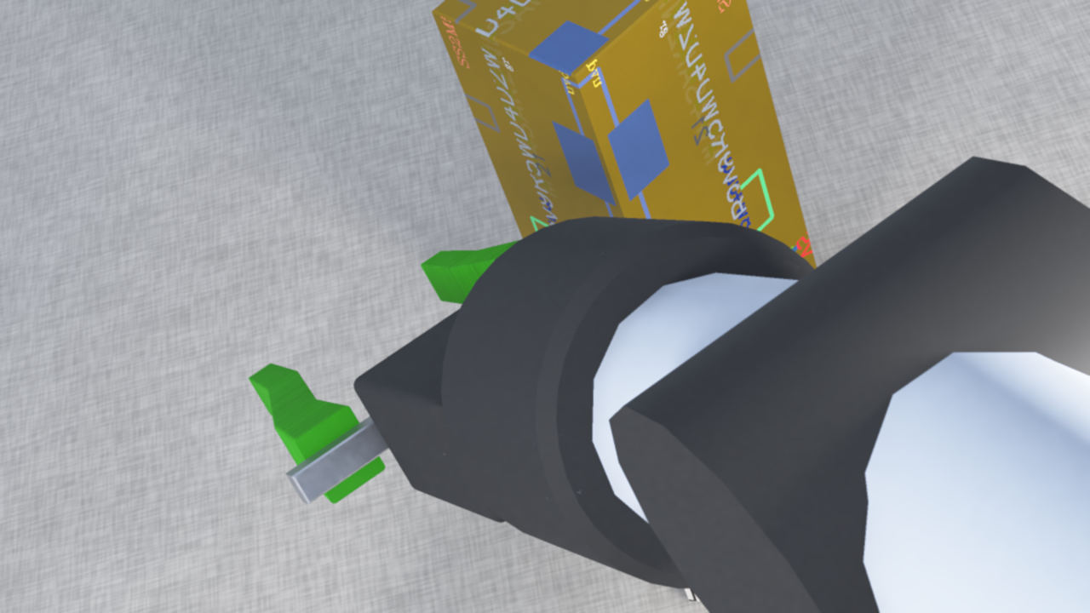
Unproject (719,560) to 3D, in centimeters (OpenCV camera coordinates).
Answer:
(2.9, 4.2, 34.6)

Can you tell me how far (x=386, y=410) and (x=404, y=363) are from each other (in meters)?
0.013

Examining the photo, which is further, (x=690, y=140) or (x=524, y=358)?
(x=690, y=140)

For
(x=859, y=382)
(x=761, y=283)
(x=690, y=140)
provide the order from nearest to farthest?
(x=859, y=382) → (x=761, y=283) → (x=690, y=140)

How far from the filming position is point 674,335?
1.261 feet

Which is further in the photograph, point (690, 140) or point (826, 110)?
point (826, 110)

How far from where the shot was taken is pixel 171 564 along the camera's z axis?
2.630 ft

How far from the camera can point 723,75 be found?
68.3 cm

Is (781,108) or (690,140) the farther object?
(781,108)

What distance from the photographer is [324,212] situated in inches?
36.11

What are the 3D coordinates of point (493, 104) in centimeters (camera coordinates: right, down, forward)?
(-1.7, -6.6, 69.1)

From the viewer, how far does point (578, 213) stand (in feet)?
2.298

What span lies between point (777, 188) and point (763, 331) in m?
0.396

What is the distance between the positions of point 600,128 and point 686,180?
0.051m

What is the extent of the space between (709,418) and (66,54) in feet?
2.593

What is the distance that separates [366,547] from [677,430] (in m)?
0.470

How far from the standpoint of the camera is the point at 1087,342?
32.3cm

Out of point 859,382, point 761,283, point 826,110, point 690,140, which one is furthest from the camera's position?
point 826,110

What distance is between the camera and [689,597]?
72.2 cm

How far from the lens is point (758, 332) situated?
337 mm

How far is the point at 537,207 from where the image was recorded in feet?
2.369

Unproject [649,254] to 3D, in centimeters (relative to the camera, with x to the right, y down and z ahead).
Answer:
(2.0, -1.0, 40.8)

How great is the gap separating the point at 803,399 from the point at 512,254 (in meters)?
0.138
